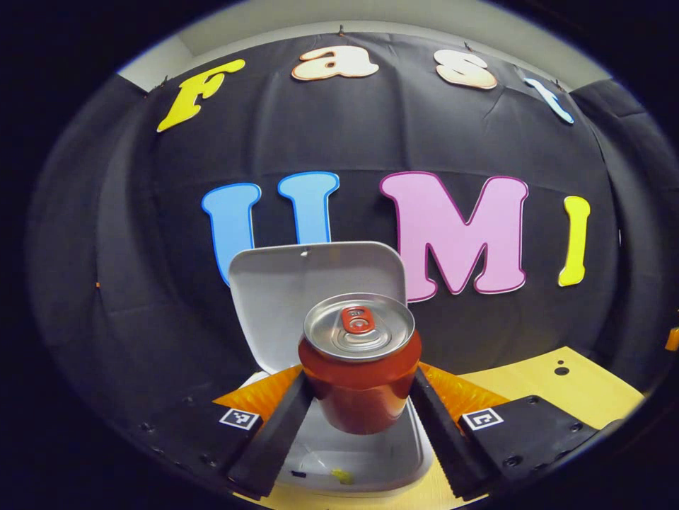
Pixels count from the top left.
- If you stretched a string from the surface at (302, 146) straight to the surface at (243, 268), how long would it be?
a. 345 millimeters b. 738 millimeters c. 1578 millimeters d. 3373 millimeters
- a.
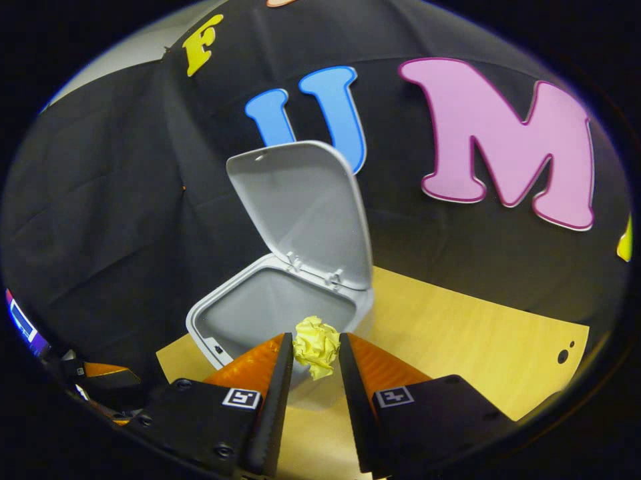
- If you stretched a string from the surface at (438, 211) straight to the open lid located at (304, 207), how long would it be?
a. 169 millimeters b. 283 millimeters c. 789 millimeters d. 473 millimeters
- b.
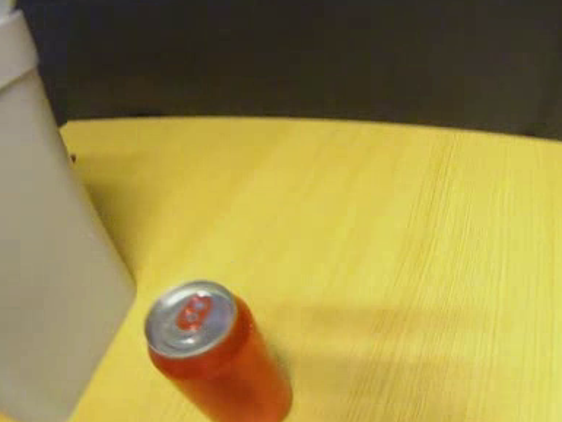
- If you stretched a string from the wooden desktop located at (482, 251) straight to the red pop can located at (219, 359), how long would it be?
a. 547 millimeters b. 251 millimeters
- b.
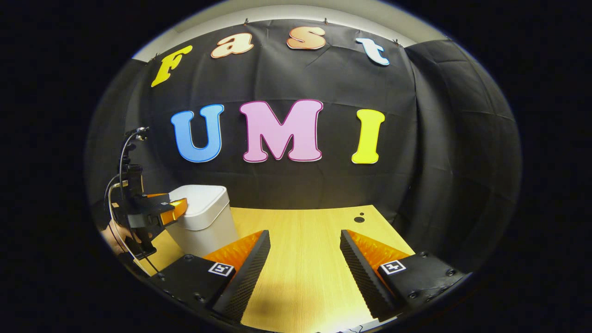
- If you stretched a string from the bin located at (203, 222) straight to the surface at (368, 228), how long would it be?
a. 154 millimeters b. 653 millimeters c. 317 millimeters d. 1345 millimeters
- b.
